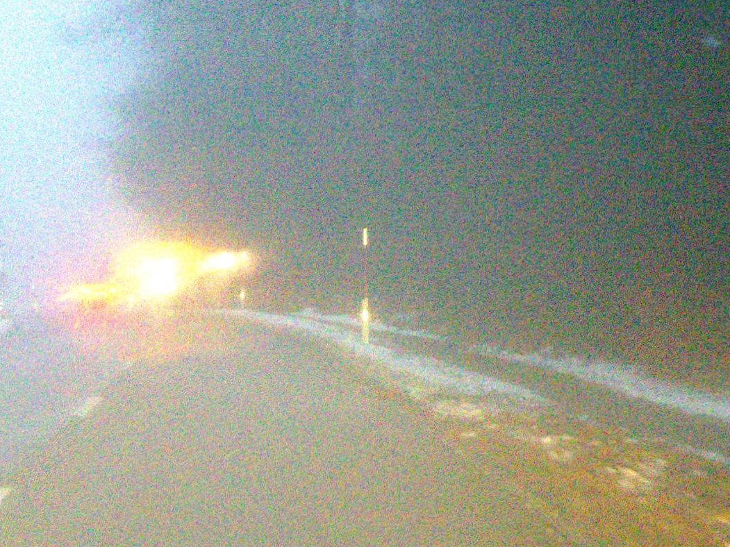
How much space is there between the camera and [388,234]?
46288 mm

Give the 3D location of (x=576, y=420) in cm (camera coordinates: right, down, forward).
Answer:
(209, 144, 2366)

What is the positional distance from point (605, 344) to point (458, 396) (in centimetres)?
1845

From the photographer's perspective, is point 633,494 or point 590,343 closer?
point 633,494

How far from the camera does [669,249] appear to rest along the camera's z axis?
35484 mm

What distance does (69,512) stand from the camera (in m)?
15.0

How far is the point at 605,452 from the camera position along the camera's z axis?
1895 cm

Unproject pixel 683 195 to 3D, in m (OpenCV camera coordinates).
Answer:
(4.99, -1.22, 37.62)

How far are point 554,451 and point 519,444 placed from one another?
4.59 feet

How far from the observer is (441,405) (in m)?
27.7

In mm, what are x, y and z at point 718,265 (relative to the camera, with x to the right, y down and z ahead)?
(5111, -116, 34748)

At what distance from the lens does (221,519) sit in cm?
1450

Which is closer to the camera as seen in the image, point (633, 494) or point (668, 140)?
point (633, 494)

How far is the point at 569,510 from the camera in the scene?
50.6 feet

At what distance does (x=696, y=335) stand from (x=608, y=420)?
11071mm

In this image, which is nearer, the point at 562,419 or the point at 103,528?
the point at 103,528

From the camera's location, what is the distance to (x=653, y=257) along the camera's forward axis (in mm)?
35498

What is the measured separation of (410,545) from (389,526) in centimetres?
90

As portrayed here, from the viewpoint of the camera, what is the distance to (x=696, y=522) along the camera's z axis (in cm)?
1391

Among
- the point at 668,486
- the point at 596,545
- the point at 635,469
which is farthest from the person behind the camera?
the point at 635,469

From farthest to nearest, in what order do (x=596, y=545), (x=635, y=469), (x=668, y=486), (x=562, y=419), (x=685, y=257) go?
(x=685, y=257)
(x=562, y=419)
(x=635, y=469)
(x=668, y=486)
(x=596, y=545)

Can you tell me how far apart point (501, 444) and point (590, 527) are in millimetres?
6722

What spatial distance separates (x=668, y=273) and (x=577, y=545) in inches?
862
